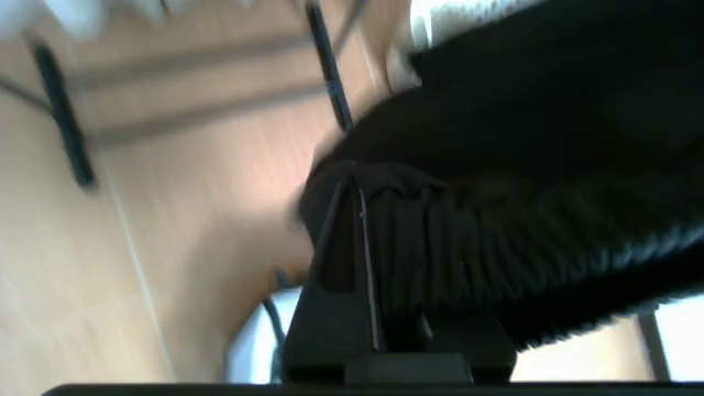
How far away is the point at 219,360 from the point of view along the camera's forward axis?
0.99 metres

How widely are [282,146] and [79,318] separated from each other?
0.70 m

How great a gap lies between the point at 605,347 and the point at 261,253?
4.579ft

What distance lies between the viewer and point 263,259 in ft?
3.47

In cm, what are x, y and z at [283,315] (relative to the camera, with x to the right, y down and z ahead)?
(-14.8, 26.6, 80.5)

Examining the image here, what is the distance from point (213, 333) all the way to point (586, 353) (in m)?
1.38

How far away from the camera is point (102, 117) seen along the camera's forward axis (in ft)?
3.21

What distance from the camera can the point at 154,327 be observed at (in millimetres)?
961

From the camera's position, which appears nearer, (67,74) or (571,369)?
(67,74)

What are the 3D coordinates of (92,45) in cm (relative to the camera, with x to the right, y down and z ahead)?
(-70.8, -41.8, 98.2)

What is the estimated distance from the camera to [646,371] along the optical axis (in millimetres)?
1447

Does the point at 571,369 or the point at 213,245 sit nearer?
the point at 213,245

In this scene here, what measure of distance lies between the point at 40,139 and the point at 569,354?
1.88m

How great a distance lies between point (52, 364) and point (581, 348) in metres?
1.73

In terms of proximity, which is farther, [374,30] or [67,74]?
[374,30]

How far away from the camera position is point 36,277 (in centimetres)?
90.3

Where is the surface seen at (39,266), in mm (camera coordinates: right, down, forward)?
(-793, 179, 906)

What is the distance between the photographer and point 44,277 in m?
0.91

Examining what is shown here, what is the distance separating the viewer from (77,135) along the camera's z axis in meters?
0.95

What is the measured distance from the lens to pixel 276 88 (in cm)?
110.8

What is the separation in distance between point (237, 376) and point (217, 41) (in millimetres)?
921
